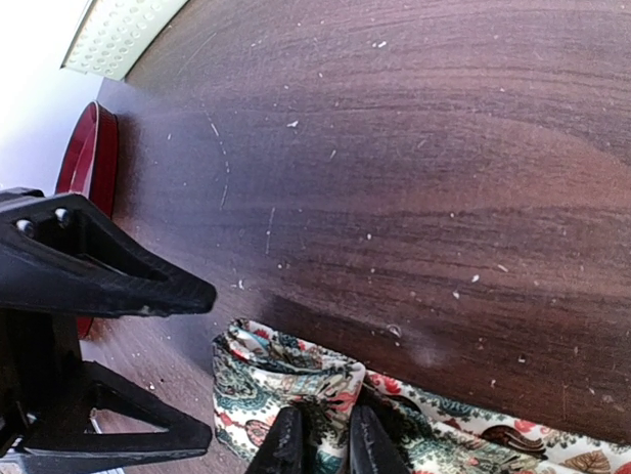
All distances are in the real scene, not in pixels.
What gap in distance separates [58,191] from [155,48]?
298 millimetres

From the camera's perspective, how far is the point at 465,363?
82 mm

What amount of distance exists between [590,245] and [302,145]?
104mm

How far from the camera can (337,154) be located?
0.12 metres

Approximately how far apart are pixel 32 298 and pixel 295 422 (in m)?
0.08

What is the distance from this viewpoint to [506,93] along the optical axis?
83 millimetres

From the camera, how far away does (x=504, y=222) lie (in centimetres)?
8.1

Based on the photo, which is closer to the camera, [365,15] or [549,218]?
[549,218]

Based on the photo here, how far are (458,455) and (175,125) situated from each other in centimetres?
23.2

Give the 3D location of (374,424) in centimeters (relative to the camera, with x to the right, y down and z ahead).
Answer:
(1.5, 4.7, 7.9)

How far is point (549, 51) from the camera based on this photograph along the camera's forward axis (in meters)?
0.07

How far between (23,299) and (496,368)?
12.9 cm

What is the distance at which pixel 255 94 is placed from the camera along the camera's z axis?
0.16 metres

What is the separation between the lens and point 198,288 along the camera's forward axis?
4.02 inches

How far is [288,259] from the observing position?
12.9 cm

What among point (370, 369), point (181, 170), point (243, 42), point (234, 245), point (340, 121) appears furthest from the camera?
point (181, 170)

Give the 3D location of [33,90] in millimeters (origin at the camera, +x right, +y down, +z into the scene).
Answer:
(-463, -238, 403)

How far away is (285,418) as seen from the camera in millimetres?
82

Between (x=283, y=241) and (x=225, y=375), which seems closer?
(x=225, y=375)

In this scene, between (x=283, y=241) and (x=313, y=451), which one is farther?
(x=283, y=241)

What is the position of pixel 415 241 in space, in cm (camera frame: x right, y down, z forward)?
(2.9, 0.1, 9.7)

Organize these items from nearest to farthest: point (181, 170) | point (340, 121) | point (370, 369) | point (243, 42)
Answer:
point (370, 369), point (340, 121), point (243, 42), point (181, 170)

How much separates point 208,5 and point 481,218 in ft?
0.85
